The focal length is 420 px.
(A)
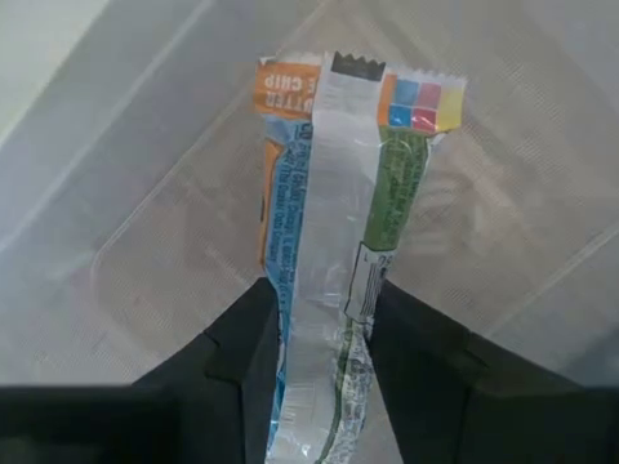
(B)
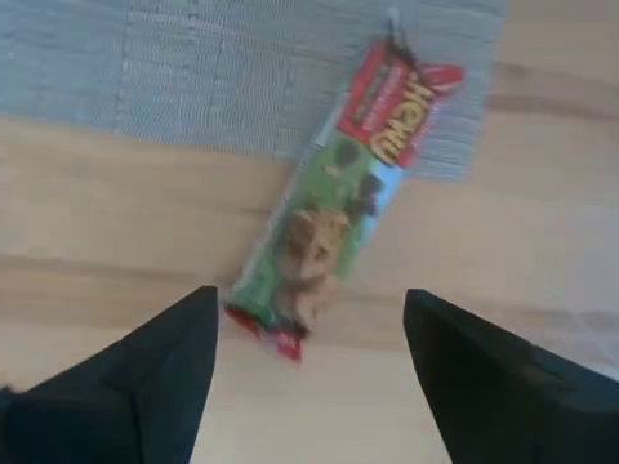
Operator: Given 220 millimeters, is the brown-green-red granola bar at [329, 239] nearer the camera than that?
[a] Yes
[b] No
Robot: a
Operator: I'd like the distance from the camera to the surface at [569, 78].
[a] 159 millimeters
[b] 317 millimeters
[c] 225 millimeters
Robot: a
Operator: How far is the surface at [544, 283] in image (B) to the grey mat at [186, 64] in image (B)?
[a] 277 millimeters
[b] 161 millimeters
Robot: b
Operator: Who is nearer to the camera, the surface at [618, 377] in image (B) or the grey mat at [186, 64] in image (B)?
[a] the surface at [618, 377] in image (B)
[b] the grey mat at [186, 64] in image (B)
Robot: b
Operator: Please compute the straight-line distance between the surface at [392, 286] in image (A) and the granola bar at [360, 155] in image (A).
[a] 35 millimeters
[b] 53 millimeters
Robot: a
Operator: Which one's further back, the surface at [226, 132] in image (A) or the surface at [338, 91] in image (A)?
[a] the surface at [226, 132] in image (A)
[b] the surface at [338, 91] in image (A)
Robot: a
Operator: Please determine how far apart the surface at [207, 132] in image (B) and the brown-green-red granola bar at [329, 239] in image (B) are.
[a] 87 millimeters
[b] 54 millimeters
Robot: b
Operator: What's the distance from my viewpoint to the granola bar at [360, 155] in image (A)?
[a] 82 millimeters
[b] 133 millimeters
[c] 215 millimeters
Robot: a
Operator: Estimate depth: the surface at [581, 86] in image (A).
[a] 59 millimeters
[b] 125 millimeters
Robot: b
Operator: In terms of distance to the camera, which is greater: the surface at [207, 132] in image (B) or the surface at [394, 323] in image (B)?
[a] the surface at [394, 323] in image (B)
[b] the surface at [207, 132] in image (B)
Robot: a
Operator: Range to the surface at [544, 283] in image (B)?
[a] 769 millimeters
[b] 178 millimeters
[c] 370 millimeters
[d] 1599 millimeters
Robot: b
